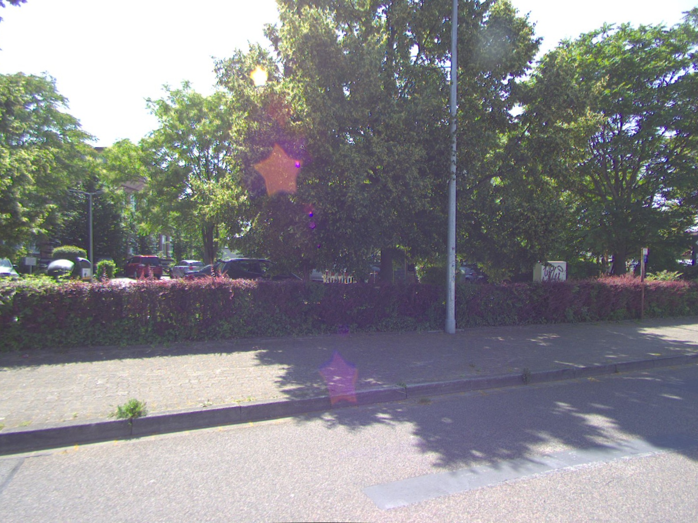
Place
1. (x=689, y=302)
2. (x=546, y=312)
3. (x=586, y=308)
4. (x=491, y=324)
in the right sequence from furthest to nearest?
(x=689, y=302), (x=586, y=308), (x=546, y=312), (x=491, y=324)

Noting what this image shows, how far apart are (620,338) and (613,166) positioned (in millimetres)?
15927

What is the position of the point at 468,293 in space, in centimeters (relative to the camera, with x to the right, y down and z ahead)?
(268, 70, 985)

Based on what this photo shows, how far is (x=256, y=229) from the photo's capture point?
9954 millimetres

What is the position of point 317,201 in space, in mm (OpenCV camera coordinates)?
(-587, -1072, 7955)

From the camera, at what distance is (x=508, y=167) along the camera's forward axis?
38.6ft

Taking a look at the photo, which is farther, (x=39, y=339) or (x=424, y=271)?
(x=424, y=271)

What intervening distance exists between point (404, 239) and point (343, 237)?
1.54 meters

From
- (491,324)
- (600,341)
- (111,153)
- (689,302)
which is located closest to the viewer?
(600,341)

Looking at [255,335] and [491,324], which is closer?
[255,335]

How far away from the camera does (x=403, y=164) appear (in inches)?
348

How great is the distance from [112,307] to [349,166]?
4.64 metres

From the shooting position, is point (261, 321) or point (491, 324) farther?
point (491, 324)

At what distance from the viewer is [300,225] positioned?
8.27 metres

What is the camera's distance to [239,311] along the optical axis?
7.42 m

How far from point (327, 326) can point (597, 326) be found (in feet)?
22.0

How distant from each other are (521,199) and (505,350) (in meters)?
4.26

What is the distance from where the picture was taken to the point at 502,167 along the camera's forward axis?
38.6 feet

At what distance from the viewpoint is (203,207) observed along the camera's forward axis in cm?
988

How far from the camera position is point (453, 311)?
381 inches

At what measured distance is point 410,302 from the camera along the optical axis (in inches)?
356

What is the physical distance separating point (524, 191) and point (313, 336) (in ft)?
22.7

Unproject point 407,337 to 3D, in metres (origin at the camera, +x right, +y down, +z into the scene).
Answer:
(1.08, 1.36, 8.10)
